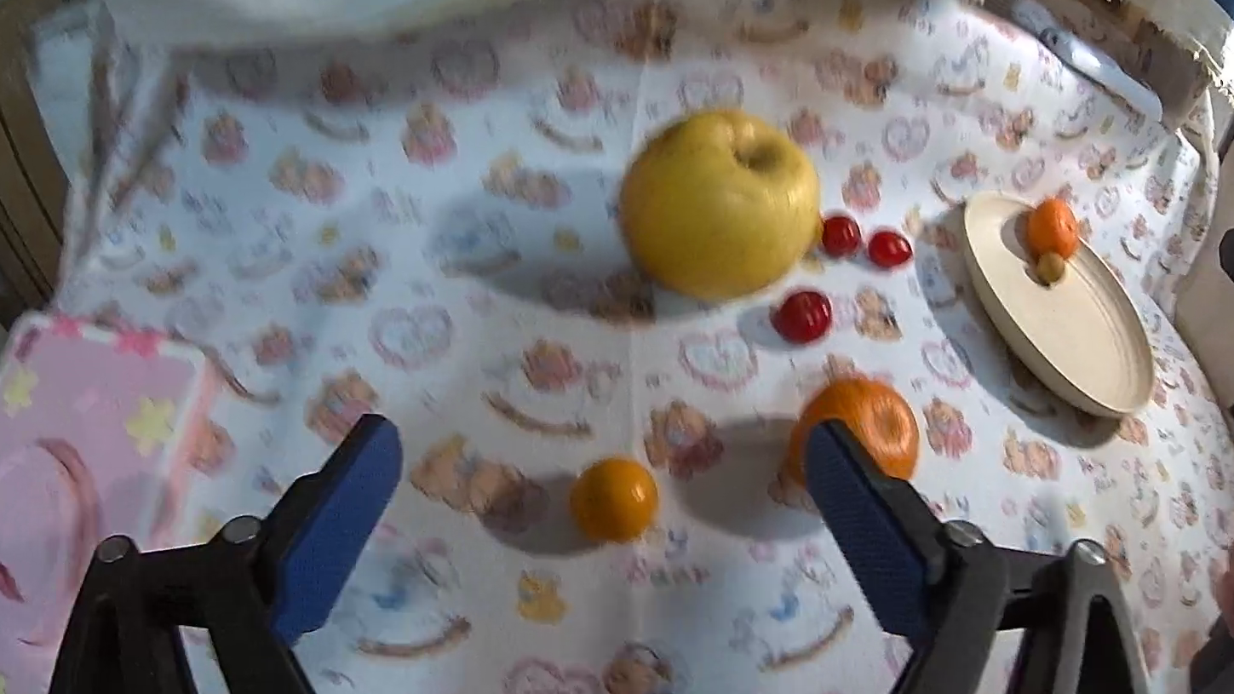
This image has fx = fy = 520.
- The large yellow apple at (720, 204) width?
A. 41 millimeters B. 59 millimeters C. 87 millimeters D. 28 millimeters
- C
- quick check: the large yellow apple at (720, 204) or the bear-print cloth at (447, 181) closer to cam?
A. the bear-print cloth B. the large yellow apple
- B
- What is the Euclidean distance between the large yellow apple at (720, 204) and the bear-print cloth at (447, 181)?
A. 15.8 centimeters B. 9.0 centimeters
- A
